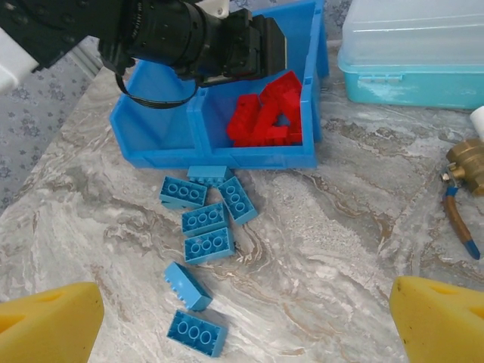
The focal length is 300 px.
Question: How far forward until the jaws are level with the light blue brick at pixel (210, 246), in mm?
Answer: about 242 mm

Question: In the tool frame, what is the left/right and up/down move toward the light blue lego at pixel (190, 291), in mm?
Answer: left: 62 mm; down: 196 mm

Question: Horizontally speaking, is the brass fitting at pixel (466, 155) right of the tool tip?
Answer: yes

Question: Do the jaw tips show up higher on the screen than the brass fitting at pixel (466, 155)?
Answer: no

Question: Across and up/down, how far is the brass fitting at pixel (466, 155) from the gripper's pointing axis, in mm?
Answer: right: 244 mm; down: 38 mm

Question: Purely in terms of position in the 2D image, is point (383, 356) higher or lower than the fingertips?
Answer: lower

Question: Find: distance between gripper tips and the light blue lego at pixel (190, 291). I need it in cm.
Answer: about 28.2 cm

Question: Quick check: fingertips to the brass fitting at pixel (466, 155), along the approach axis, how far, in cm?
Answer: about 23.2 cm

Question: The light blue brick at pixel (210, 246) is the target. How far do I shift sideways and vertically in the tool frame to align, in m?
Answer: left: 0.042 m; down: 0.167 m

